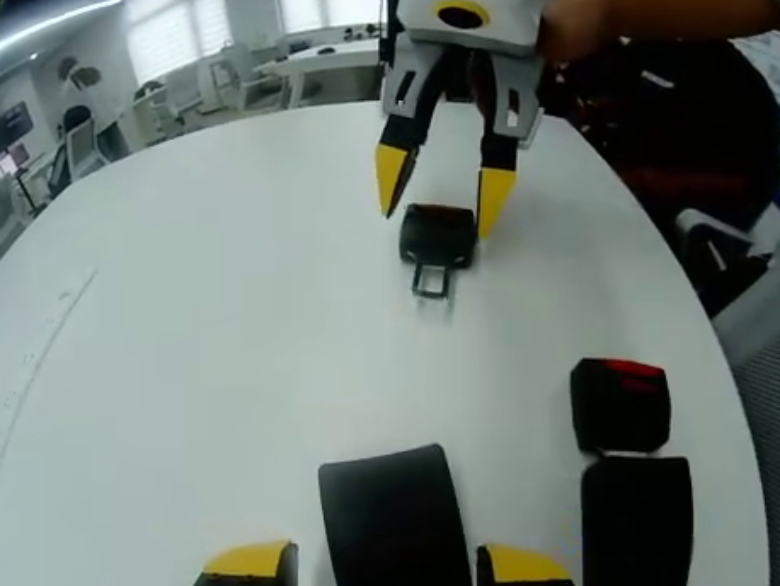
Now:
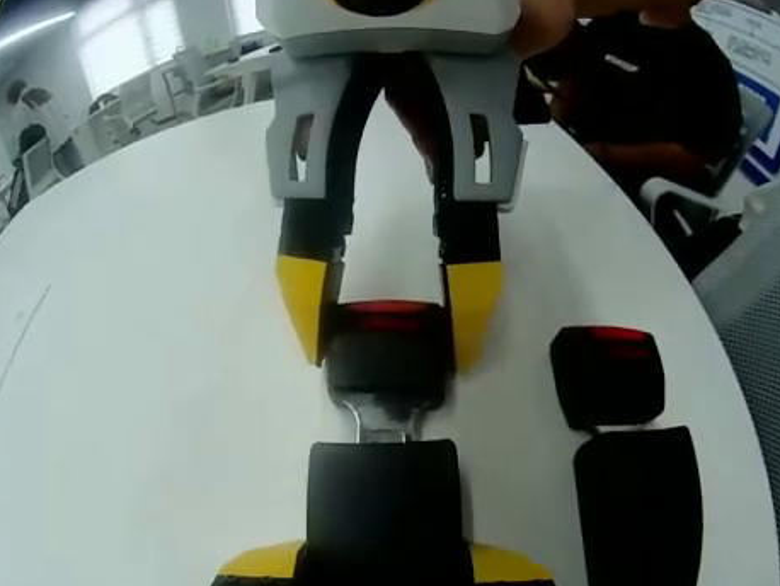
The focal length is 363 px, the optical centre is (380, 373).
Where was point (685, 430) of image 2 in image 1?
[684, 460]
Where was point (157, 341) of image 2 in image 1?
[204, 332]
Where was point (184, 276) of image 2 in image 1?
[233, 273]
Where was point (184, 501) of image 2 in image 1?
[222, 483]
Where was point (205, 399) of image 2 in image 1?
[249, 391]
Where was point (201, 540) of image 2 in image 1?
[235, 520]
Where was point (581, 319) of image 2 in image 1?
[602, 350]
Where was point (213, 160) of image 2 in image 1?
[263, 161]
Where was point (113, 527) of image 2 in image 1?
[147, 501]
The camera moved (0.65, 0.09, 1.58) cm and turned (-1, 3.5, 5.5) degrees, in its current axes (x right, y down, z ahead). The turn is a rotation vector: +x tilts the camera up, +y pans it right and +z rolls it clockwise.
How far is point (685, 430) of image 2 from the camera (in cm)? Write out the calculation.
Same point in image 1: (684, 460)
Lens distortion: too large to triangulate
Depth ≈ 11.4 cm
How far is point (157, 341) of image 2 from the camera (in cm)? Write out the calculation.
Same point in image 1: (204, 332)
Lens distortion: too large to triangulate
Depth ≈ 18.2 cm
